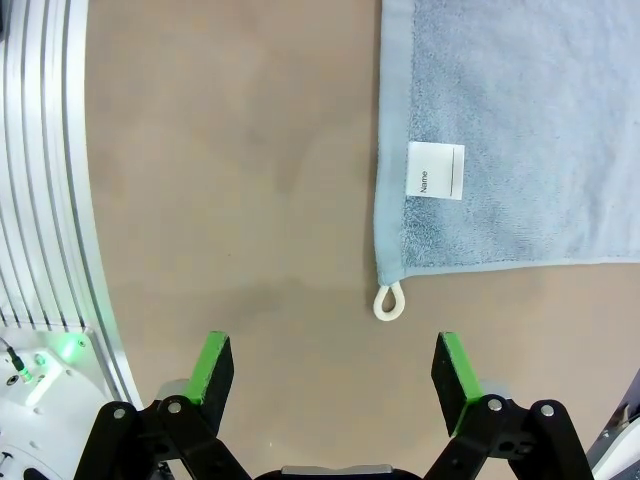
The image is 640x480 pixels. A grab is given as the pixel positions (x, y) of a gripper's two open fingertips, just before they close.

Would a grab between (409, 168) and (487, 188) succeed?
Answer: Yes

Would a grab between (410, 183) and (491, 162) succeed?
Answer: Yes

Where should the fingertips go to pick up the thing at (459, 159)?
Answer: [[430, 168], [472, 178]]

